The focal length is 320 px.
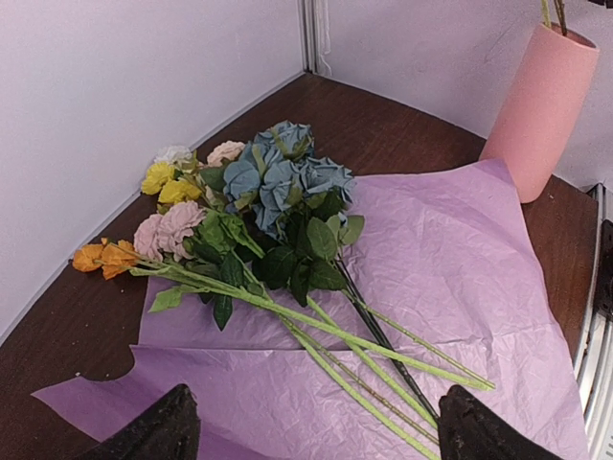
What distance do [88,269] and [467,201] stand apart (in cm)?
58.5

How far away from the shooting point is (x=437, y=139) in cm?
54.7

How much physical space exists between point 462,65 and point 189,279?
23.94 inches

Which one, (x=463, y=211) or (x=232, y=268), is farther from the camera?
(x=463, y=211)

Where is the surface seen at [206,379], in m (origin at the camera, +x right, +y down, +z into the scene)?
(-0.123, 0.158, 0.329)

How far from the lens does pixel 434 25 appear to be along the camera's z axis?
1.641ft

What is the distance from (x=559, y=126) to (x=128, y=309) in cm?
62.9

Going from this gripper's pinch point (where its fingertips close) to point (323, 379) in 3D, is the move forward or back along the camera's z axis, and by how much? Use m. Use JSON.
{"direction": "forward", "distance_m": 0.229}

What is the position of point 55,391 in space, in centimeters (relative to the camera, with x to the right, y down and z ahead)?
(-35.2, 20.5, 30.4)

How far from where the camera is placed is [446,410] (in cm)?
8.8

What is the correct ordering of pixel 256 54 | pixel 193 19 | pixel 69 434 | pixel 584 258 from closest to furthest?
pixel 69 434
pixel 584 258
pixel 193 19
pixel 256 54

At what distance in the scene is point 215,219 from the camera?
15.56 inches

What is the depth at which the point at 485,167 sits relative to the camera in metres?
0.437

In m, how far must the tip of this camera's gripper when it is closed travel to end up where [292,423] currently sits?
0.246

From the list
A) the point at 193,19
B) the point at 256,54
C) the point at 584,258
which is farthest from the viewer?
the point at 256,54

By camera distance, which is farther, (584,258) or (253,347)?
(584,258)

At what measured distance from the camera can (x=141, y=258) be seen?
38.0cm

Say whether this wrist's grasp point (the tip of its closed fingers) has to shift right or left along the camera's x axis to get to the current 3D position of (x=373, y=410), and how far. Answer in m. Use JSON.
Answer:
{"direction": "right", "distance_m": 0.059}

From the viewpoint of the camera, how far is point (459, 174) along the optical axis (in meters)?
0.464

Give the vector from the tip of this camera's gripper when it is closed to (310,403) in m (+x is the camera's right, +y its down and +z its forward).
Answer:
(-0.006, 0.117, 0.212)

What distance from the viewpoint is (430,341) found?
0.334 meters

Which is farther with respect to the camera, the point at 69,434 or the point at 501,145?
the point at 501,145

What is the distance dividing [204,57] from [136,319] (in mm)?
451

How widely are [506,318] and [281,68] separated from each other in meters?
0.670

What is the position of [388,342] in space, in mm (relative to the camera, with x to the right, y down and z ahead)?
(78, 109, 325)

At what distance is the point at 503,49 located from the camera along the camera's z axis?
449mm

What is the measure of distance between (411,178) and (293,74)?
0.436m
